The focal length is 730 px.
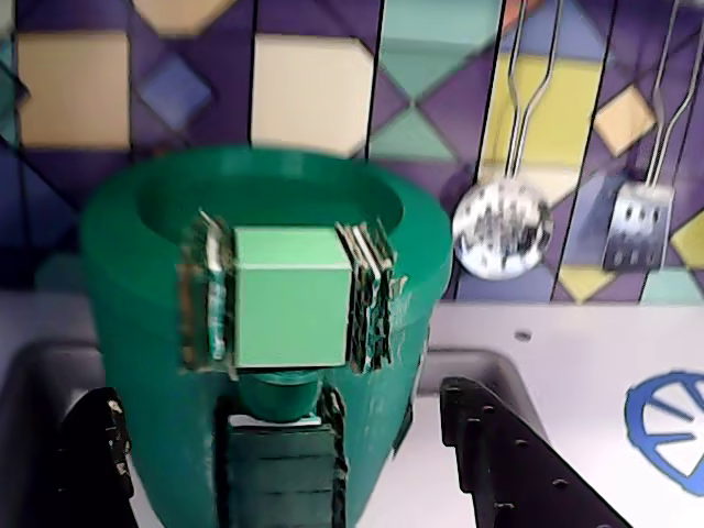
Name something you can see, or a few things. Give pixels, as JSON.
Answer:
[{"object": "white counter", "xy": [571, 363]}, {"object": "ladle", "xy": [504, 228]}, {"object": "ribbed handle strip", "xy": [282, 473]}, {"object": "green recipient", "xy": [143, 330]}, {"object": "spatula", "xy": [639, 224]}, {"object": "light-green block", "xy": [288, 309]}]

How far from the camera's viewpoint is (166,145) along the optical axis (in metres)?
0.364
